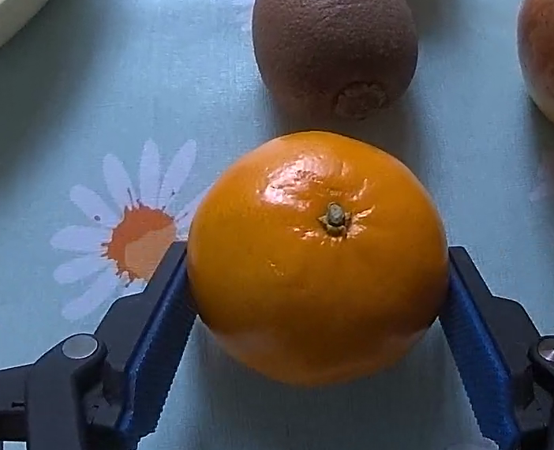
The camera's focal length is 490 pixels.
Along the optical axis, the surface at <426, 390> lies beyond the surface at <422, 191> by 0.023 metres.
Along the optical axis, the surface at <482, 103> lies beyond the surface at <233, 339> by 0.052 metres.
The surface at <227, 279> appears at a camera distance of 0.093 metres.
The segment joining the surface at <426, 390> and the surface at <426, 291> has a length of 0.046 metres.
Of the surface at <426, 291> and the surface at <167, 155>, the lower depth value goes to the surface at <426, 291>.
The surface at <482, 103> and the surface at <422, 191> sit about 0.070 metres from each other.
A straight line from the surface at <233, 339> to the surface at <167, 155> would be 0.073 metres long.
